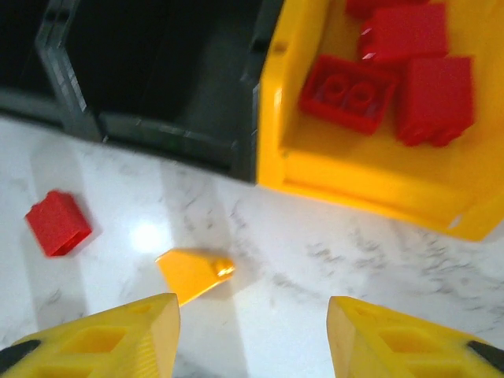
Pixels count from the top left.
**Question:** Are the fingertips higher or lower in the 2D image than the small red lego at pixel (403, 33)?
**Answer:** The fingertips are lower in the 2D image.

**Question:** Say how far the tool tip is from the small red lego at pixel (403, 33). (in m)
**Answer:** About 0.171m.

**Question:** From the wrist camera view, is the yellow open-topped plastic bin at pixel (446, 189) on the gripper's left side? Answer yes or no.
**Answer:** No

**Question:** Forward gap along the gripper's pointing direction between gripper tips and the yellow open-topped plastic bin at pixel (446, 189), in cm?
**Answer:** That'd be 6.6cm.

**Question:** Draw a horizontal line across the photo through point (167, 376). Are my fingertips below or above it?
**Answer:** In the photo, the fingertips are above point (167, 376).

